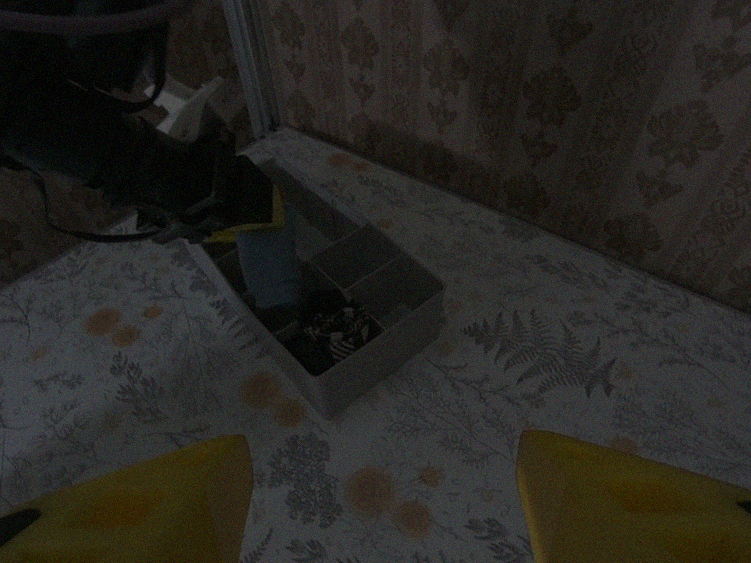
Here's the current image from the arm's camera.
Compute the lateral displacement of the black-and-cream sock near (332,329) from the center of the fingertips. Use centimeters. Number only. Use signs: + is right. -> -3.9
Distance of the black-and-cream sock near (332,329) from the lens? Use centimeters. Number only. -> 39.1
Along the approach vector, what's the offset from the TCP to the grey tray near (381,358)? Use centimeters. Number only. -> 28.6
